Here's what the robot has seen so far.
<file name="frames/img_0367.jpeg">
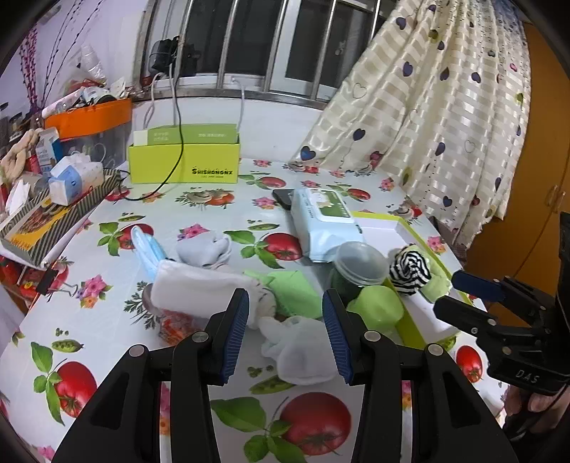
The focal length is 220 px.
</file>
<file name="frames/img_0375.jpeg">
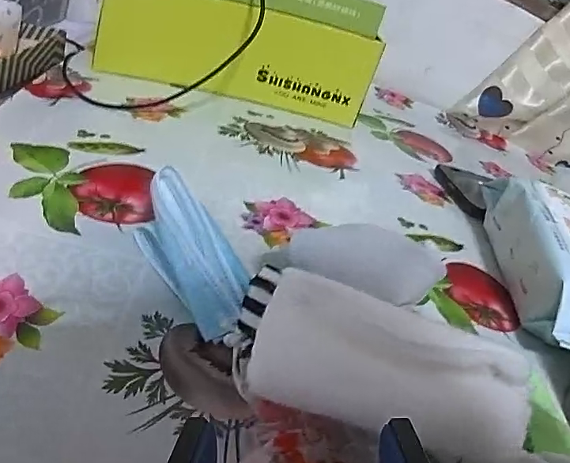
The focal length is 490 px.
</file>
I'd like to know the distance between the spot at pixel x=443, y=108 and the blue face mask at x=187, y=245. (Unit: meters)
About 0.538 m.
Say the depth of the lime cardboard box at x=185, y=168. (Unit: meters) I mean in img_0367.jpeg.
About 0.444 m.
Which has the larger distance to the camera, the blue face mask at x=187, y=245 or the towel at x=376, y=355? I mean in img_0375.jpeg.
The blue face mask.
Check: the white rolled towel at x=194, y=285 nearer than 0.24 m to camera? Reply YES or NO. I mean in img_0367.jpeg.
YES.
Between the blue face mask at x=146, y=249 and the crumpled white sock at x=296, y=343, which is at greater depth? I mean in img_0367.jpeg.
The blue face mask.
